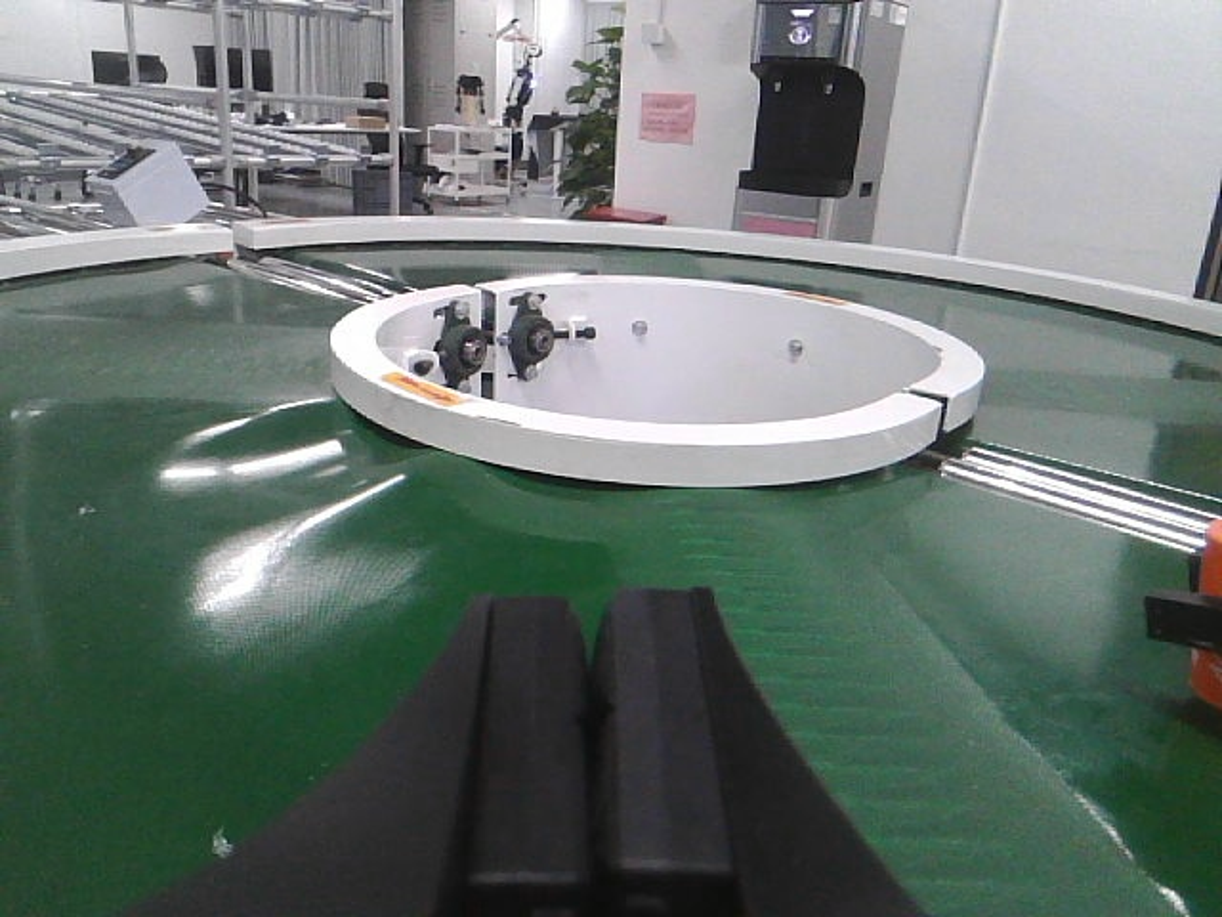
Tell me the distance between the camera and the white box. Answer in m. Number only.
1.626

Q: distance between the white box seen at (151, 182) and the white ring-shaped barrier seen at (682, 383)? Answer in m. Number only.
1.050

